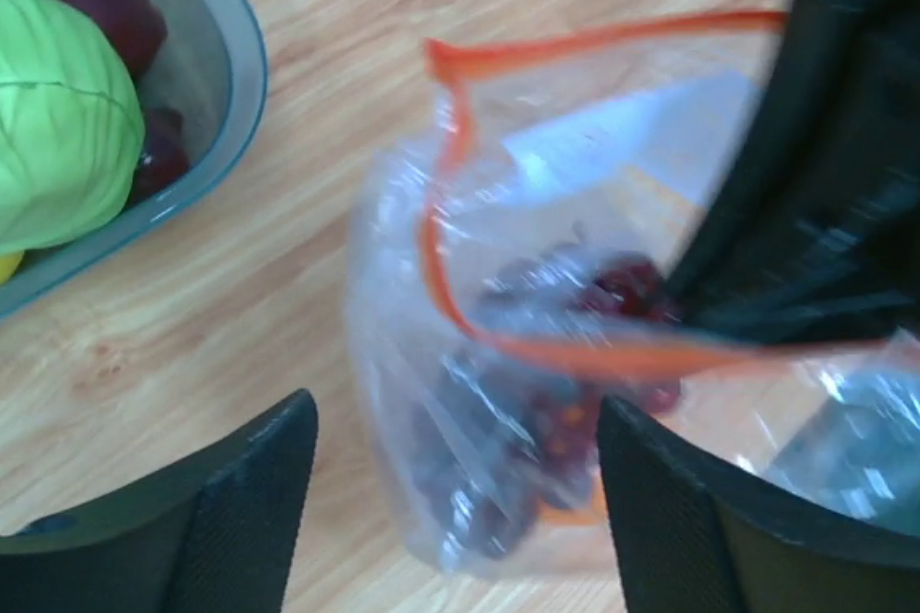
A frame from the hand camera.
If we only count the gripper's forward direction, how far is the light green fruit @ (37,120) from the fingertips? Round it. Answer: 9 cm from the fingertips.
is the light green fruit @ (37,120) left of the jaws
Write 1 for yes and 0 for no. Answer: 1
